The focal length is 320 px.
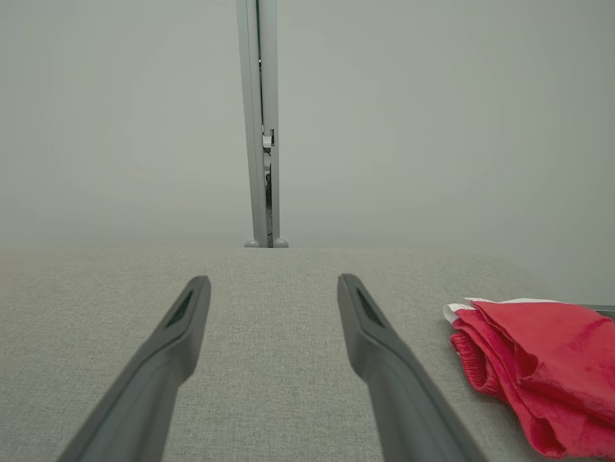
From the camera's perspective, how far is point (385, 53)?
0.640m

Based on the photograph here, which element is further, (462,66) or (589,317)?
(462,66)

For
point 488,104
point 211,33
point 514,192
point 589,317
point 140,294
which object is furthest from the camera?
point 514,192

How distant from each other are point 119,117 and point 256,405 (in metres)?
0.681

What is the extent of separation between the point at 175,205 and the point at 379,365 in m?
0.757

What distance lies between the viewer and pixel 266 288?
1.236 ft

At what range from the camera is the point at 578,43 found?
638 millimetres

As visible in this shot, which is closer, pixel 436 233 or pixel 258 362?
pixel 258 362

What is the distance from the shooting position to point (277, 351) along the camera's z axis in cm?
28.2

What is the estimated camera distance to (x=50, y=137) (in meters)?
0.666

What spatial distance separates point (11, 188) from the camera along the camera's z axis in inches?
27.90

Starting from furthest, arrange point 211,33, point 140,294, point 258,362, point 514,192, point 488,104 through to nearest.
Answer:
point 514,192 → point 488,104 → point 211,33 → point 140,294 → point 258,362

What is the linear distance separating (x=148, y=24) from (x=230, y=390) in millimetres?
674

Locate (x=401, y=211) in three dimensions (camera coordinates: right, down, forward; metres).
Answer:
(0.215, -0.044, 0.777)

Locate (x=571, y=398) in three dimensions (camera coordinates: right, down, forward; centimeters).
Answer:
(17.4, 11.1, 21.5)

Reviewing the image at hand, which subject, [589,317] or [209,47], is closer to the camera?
[589,317]

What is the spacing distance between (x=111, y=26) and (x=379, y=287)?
0.686 m

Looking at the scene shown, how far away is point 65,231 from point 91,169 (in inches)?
8.16

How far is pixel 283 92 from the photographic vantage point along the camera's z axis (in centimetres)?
66.3

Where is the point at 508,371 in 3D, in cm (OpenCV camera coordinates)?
(14.9, 10.4, 24.3)

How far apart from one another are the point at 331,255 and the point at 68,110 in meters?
0.652

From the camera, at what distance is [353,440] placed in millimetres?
216

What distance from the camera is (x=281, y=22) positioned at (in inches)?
24.10
